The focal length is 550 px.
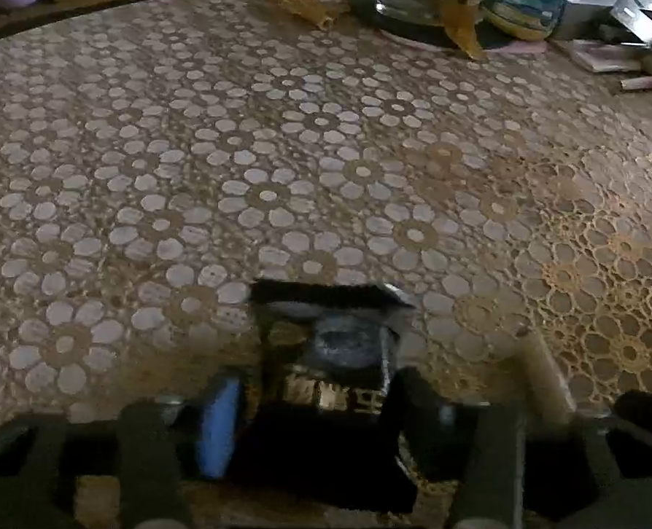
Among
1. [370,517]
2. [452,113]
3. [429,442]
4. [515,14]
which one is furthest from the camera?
[515,14]

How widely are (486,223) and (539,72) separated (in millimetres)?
190

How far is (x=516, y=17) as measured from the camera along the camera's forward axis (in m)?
0.370

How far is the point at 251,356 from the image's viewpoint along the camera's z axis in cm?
18.0

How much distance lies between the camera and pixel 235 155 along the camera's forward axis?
0.836ft

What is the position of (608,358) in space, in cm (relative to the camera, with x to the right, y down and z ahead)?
(11.0, 3.7, 18.9)

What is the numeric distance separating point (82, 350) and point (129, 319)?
21 mm

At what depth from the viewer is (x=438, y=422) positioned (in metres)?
0.104

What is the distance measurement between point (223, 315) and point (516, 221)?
0.455 feet

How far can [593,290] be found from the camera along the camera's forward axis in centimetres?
21.4

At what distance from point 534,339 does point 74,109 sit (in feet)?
0.854

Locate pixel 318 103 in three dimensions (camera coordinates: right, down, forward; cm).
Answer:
(-0.4, -8.9, 29.3)

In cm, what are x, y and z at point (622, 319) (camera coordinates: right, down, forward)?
(12.4, 2.4, 20.4)

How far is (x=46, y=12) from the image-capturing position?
119.1 centimetres

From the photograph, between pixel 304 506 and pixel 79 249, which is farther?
pixel 79 249

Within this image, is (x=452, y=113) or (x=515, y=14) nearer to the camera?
(x=452, y=113)

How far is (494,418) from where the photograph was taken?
95 mm

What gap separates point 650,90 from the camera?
1.212ft

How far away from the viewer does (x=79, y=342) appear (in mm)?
177

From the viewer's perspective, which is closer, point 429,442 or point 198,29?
point 429,442

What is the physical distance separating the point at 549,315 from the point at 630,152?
16.4cm

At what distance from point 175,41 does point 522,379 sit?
30.1 centimetres

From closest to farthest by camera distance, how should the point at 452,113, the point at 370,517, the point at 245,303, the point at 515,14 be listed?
the point at 370,517
the point at 245,303
the point at 452,113
the point at 515,14
